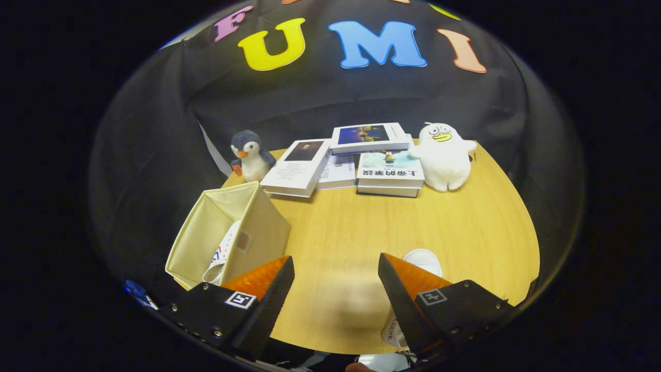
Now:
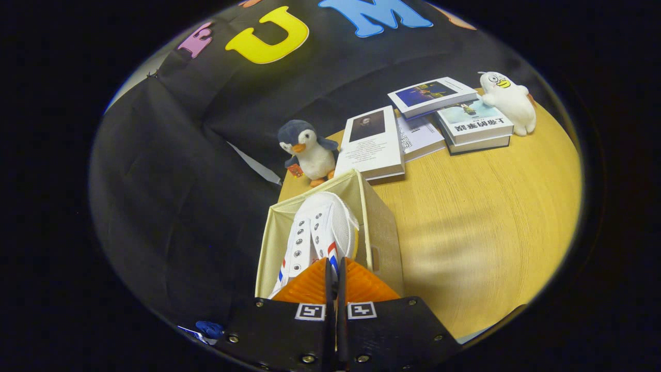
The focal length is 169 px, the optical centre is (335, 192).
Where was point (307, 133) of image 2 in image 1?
[251, 144]
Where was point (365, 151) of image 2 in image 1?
[289, 172]
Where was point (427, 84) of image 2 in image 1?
[372, 126]
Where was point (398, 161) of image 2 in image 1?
[305, 187]
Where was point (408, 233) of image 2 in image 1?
[294, 243]
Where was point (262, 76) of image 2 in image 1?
[251, 80]
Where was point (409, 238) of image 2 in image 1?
[293, 248]
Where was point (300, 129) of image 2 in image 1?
[248, 140]
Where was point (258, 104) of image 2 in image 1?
[237, 103]
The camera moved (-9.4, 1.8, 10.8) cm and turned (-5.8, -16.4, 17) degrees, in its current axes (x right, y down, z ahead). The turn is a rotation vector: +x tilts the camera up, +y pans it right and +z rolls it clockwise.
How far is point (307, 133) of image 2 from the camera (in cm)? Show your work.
Match in image 1: (251, 144)
Lens distortion: too large to triangulate
Estimated depth ~ 40.7 cm
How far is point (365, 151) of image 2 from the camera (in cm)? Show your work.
Match in image 1: (289, 172)
Lens distortion: too large to triangulate
Estimated depth ~ 39.6 cm
